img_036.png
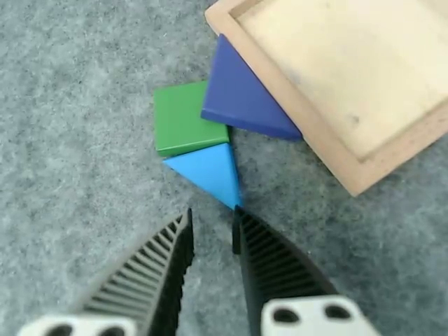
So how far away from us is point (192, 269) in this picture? around 13.6 cm
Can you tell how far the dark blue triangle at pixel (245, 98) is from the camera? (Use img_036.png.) around 13.9 cm
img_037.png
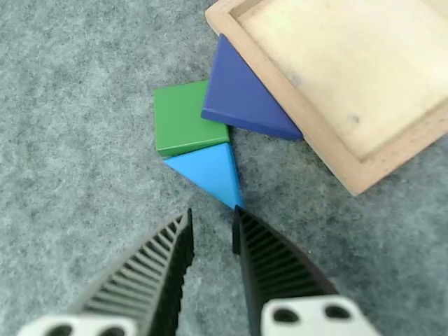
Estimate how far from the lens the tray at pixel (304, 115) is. around 13.5 cm
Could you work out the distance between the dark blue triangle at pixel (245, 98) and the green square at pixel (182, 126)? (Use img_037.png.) around 3.1 cm
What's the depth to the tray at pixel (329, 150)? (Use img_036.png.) around 13.0 cm
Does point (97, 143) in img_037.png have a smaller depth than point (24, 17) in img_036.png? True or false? true
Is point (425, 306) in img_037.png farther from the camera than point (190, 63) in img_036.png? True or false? false
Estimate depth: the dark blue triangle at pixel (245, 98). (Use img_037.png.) around 13.9 cm
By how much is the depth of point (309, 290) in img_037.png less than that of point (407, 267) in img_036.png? 4.0 cm
